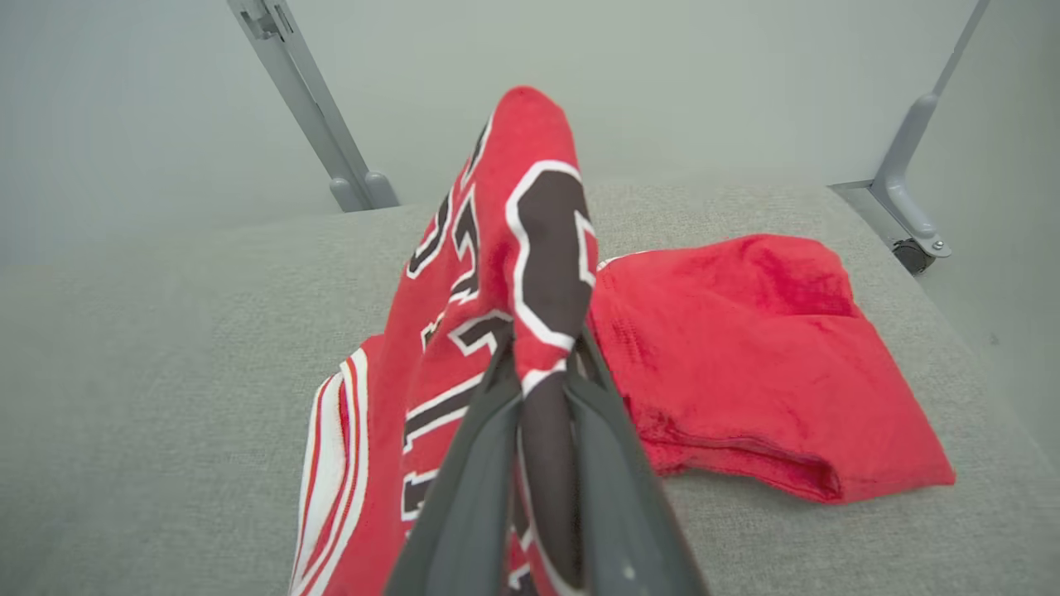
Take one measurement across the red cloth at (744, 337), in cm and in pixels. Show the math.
Physical size ≈ 14.4 cm
Endpoints: (704, 247), (817, 501)
Size in the image = √((817 − 704)² + (501 − 247)²) = 278 px
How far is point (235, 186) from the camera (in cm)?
74.7
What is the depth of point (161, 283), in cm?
38.6
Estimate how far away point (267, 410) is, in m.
0.27
